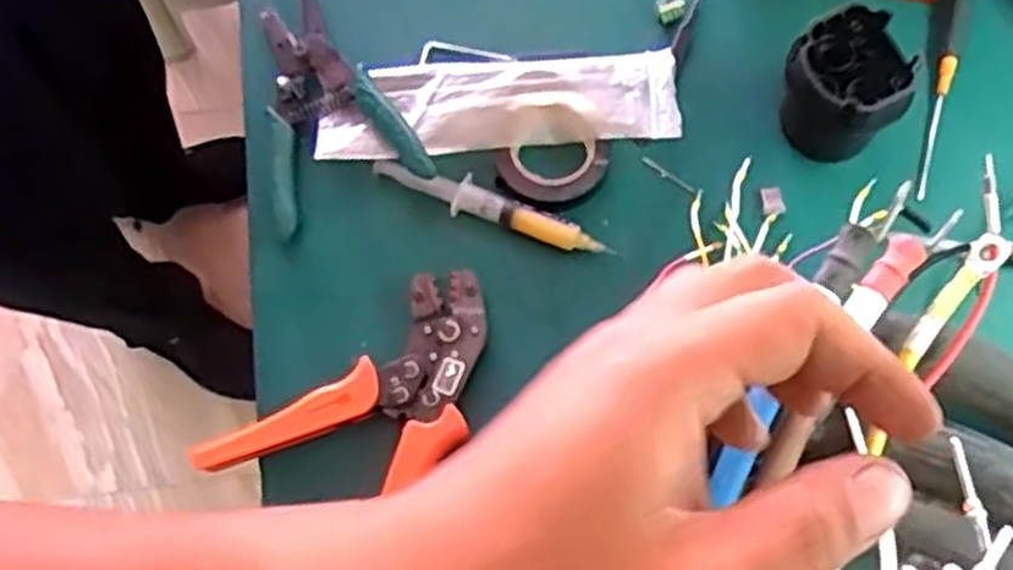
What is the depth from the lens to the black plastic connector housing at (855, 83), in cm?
55.1
